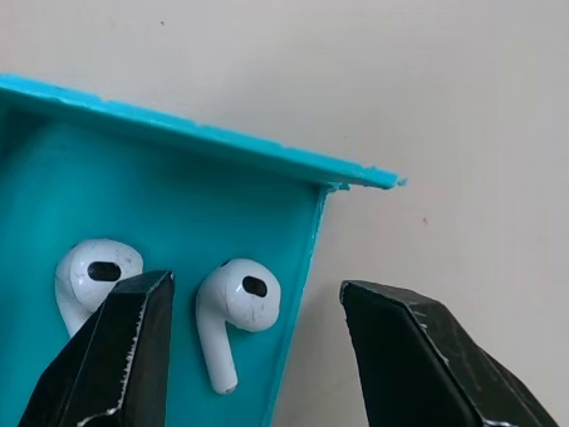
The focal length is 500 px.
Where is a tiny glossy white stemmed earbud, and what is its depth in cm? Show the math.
Pixel: (240, 294)
Endpoints: (204, 358), (261, 265)
Apparent size = √((261 − 204)² + (358 − 265)²) = 109 px
True size ≈ 2.4 cm
Depth = focal length × true size ÷ apparent size = 500 × 2.4 ÷ 109 = 11.0 cm
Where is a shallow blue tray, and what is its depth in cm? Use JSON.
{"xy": [37, 167], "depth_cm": 10.0}
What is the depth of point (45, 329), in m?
0.105
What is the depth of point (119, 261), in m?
0.098
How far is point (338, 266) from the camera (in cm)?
11.5
